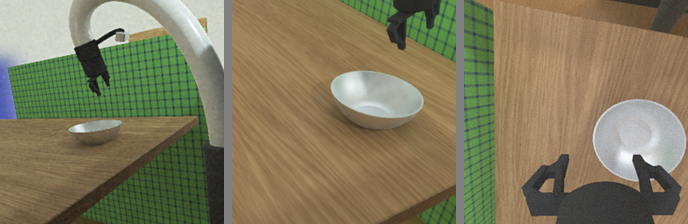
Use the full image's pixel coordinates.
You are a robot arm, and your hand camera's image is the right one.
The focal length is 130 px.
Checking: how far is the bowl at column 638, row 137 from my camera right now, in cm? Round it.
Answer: approx. 27 cm
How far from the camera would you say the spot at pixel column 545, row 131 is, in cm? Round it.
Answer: approx. 36 cm
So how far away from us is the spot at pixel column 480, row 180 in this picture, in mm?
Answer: approx. 621 mm
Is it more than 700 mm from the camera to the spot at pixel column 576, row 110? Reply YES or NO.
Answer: NO
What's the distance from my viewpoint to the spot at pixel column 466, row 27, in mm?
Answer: approx. 438 mm
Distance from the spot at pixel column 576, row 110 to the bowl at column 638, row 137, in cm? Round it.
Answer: approx. 15 cm
